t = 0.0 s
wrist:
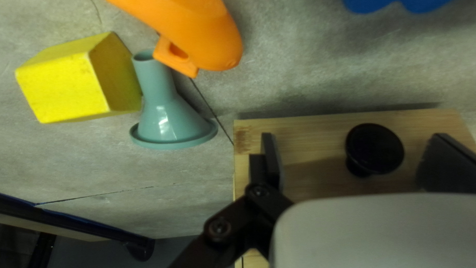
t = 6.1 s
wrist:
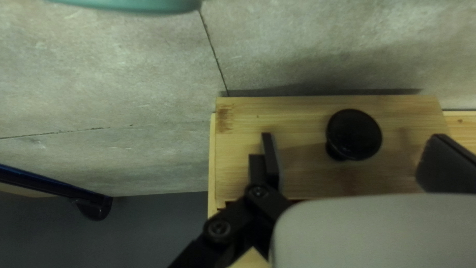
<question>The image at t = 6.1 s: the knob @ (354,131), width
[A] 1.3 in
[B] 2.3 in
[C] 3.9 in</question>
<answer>[A]</answer>
